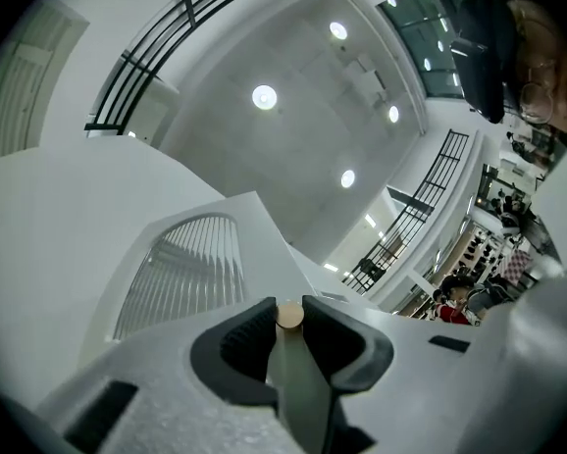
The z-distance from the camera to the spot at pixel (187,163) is 3.6 m.
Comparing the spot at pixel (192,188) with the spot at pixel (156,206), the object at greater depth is the spot at pixel (192,188).
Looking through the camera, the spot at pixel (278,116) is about 3.6 m away.
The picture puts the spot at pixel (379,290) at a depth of 3.6 m.
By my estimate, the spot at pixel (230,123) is 3.4 m from the camera.
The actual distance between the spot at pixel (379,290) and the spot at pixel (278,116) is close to 5.8 m.
